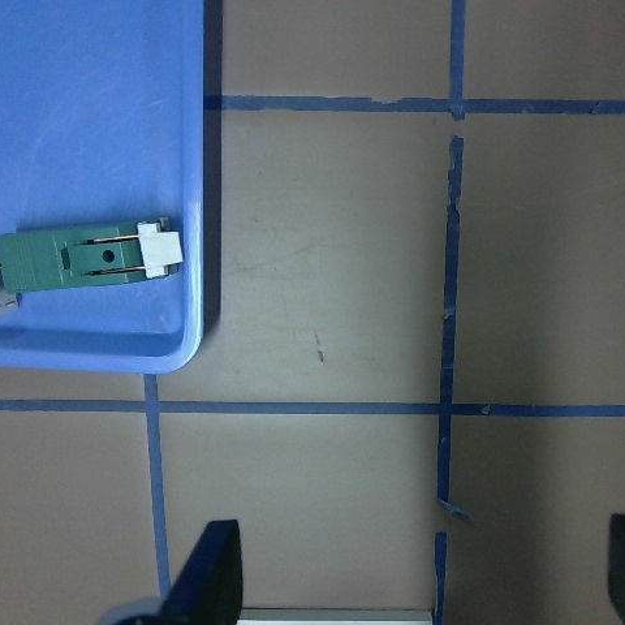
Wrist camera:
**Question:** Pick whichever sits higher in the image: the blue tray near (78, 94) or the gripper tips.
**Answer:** The blue tray near (78, 94)

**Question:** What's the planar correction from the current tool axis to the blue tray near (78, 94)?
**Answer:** 231 millimeters to the left, 186 millimeters up

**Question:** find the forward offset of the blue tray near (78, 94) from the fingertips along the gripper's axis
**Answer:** About 303 millimeters

